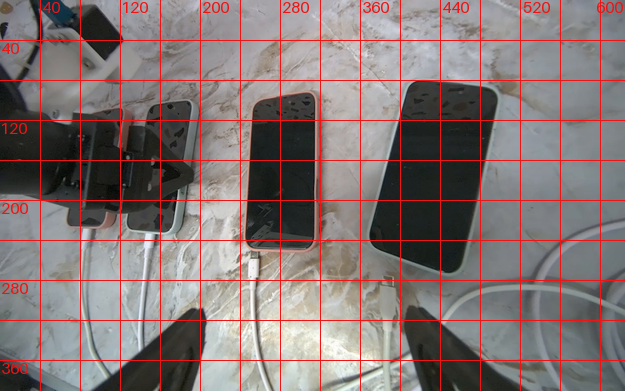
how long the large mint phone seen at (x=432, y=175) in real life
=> 14.8 centimetres
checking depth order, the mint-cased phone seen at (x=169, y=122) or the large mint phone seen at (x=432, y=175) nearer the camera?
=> the large mint phone
